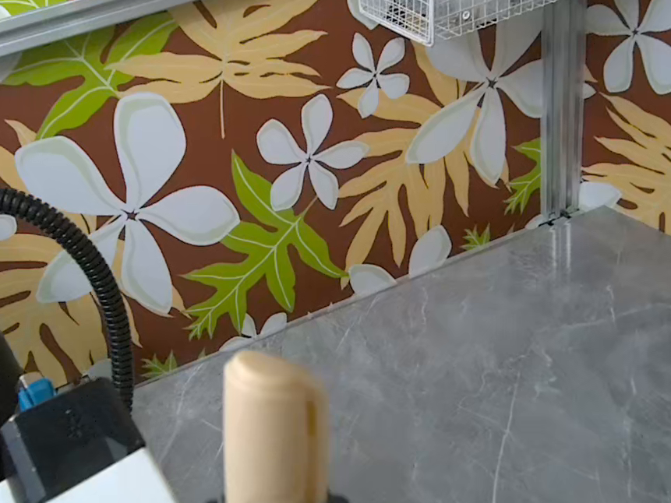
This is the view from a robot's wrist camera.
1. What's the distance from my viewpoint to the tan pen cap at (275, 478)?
The depth is 0.079 metres.
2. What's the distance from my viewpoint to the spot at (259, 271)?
The depth is 0.713 metres.
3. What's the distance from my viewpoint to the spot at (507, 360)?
The depth is 0.584 metres.
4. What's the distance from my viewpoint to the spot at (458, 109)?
The depth is 0.736 metres.
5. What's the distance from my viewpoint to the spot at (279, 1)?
The depth is 0.579 metres.
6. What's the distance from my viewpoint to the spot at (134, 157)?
The depth is 0.579 metres.
